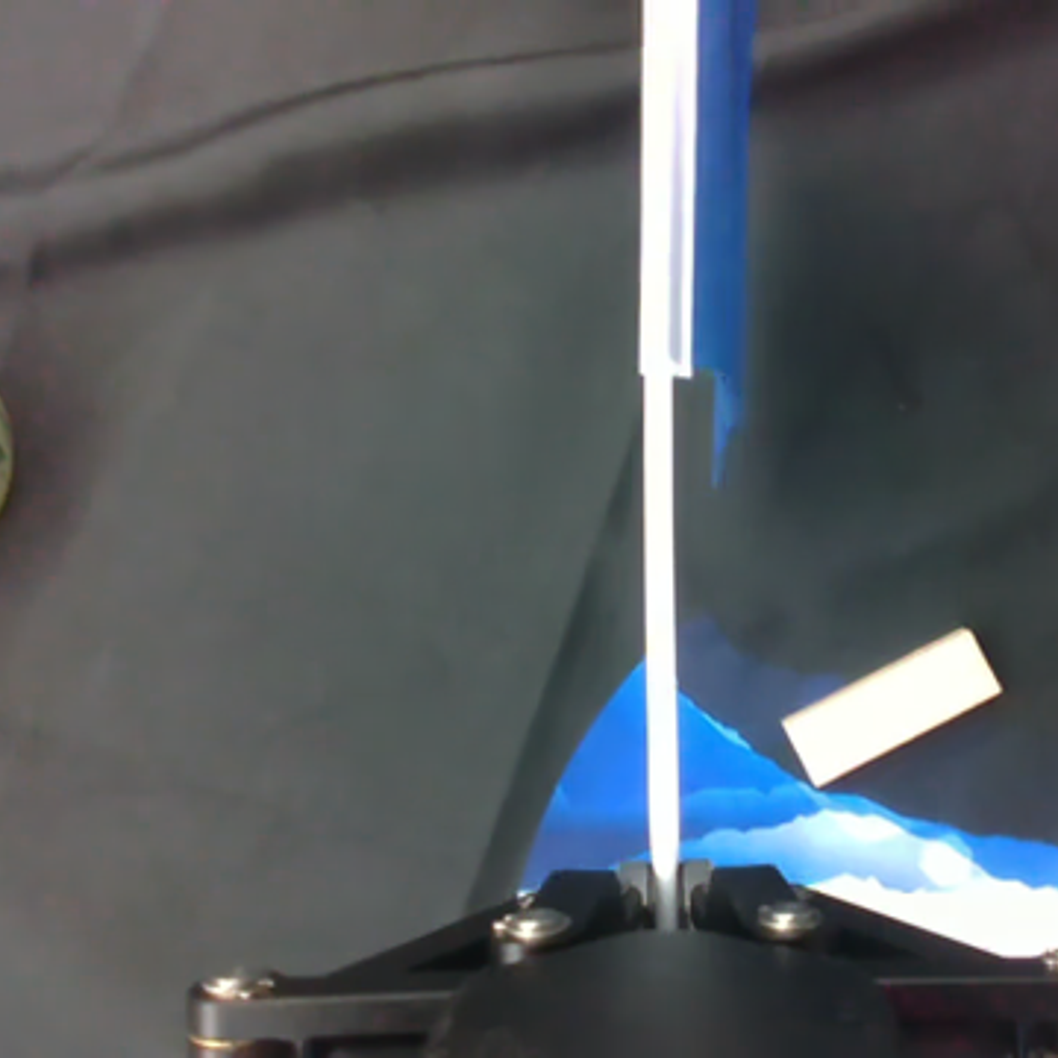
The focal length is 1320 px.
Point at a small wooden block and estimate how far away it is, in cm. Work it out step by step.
Location: (909, 695)
Edges: (800, 754), (983, 659)
Size in pixels = sqrt((983 - 800)^2 + (754 - 659)^2) = 206 px
Actual size ≈ 7.3 cm
Distance = focal length * actual size / size in pixels = 1320 * 7.3 / 206 = 46.8 cm
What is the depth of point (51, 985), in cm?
47.0
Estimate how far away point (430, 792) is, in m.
0.476
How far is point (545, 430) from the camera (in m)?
0.482
